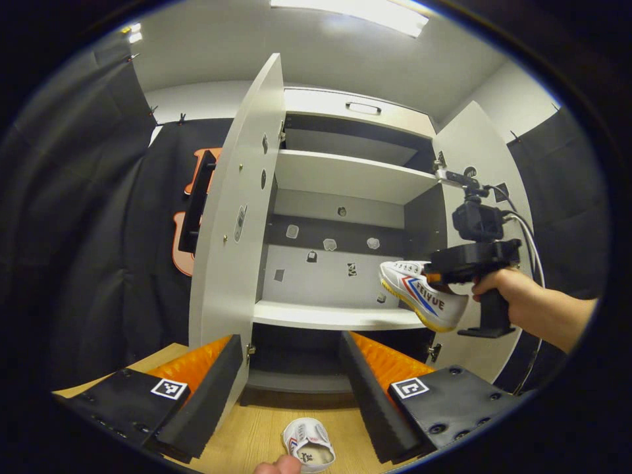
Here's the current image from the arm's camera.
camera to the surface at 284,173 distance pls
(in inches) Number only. 26.4
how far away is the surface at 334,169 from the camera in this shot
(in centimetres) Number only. 62.2
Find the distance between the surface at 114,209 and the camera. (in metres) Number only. 0.635
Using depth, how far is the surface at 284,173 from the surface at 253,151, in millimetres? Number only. 388
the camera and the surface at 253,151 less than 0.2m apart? no
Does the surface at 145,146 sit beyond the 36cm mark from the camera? yes
